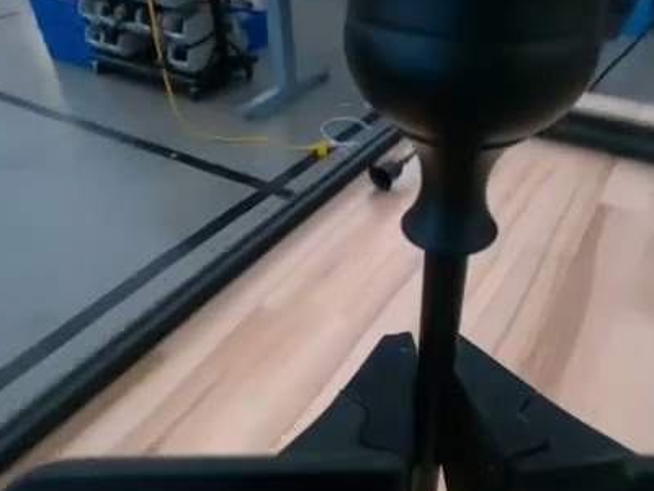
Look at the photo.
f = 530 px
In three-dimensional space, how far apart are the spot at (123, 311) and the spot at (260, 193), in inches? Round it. 30 in.
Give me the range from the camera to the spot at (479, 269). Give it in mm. 458 mm.
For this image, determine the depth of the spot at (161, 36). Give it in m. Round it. 3.02 m.
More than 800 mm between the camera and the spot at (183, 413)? No.
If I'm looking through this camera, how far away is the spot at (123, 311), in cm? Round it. 176 cm.
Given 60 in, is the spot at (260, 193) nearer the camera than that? No.
